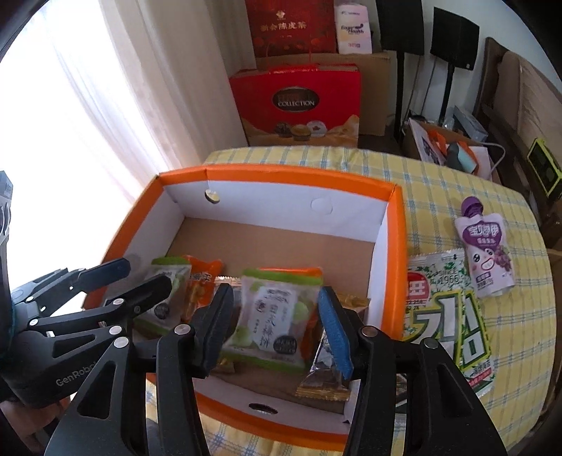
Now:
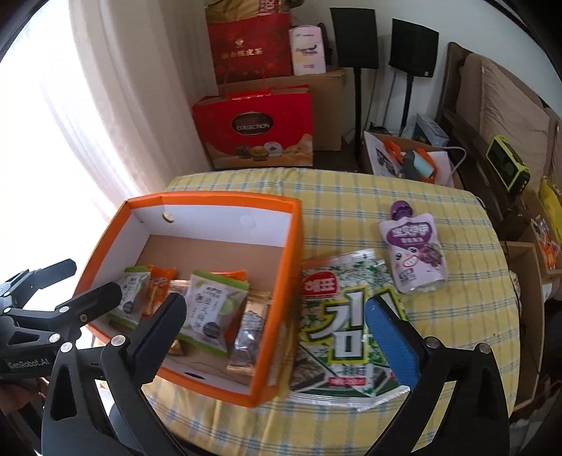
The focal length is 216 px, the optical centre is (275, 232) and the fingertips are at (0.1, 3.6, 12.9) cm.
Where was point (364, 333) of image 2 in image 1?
[458, 344]
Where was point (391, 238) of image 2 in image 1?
[468, 237]
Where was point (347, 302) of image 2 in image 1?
[439, 309]
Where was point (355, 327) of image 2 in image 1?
[447, 337]
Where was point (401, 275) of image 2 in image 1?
[478, 279]
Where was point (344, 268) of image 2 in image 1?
[434, 270]
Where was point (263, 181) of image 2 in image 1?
[325, 160]
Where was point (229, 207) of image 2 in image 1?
[300, 186]
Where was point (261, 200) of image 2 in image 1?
[347, 180]
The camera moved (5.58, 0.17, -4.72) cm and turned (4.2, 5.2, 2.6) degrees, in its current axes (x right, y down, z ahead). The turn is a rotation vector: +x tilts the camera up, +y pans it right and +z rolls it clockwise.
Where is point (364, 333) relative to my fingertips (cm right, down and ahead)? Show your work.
Same point in image 1: (458, 344)
Lens distortion: too large to triangulate
Depth by eye ≈ 15.4 cm
Right of the camera ≈ 7.4 cm
Down from the camera ≈ 8.3 cm
Offset = (right, down, depth) - fingertips = (7.4, 8.3, 15.4) - (0.1, 3.6, 12.9) = (7.3, 4.7, 2.5) cm
Between the fingers? no
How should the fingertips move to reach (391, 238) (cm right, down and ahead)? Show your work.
Same point in image 1: (468, 237)
Lens distortion: too large to triangulate
Depth by eye ≈ 22.7 cm
Right of the camera ≈ 13.5 cm
Down from the camera ≈ 0.7 cm
Offset = (right, down, depth) - fingertips = (13.5, 0.7, 22.7) - (0.1, 3.6, 12.9) = (13.4, -2.9, 9.8) cm
Between the fingers? no
